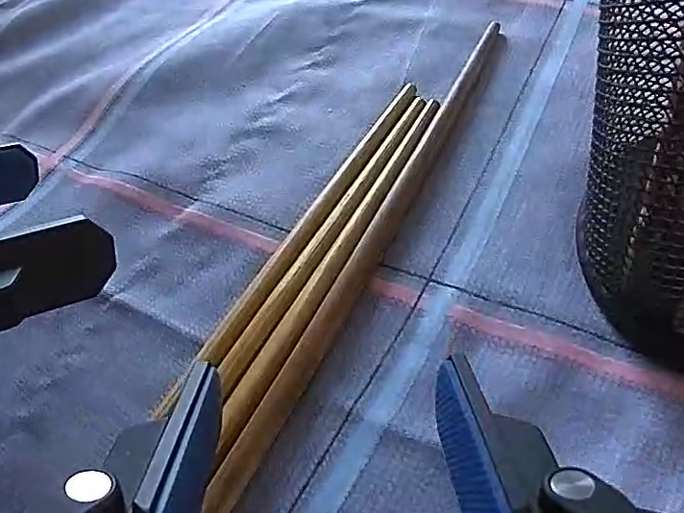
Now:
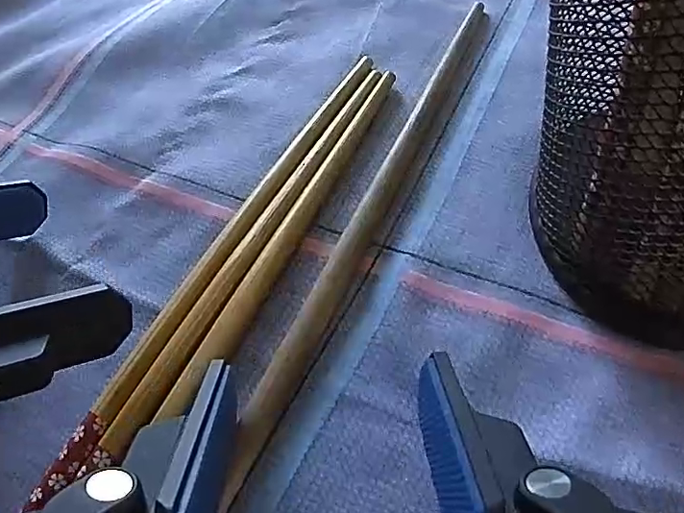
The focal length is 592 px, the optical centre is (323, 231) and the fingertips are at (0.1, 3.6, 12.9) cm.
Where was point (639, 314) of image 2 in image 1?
out of view
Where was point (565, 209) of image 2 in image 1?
[613, 244]
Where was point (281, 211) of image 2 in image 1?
[326, 242]
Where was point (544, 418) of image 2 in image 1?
[586, 458]
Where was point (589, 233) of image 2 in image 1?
[637, 268]
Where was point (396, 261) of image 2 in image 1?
[442, 295]
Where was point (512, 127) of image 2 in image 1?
[557, 156]
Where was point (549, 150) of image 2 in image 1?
[597, 184]
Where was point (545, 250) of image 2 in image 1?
[592, 283]
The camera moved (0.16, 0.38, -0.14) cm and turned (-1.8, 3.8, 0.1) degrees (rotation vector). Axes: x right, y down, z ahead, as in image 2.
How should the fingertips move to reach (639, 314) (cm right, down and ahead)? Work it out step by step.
Same point in image 1: out of view, so can't triangulate
Depth by eye ≈ 12.1 cm
Right of the camera ≈ 7.3 cm
Down from the camera ≈ 1.9 cm
From the fingertips = (right, down, depth) − fingertips = (7.3, 1.9, 12.1) − (0.1, 3.6, 12.9) = (7.2, -1.7, -0.8) cm
If I closed now, would that point be between the fingertips? no
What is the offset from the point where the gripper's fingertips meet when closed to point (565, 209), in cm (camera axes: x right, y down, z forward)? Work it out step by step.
Same point in image 1: (613, 244)
Lens distortion: too large to triangulate
Depth by eye ≈ 12.6 cm
Right of the camera ≈ 5.5 cm
Down from the camera ≈ -0.5 cm
From the fingertips = (right, down, depth) − fingertips = (5.5, -0.5, 12.6) − (0.1, 3.6, 12.9) = (5.4, -4.1, -0.3) cm
If I closed now, would that point be between the fingertips? no
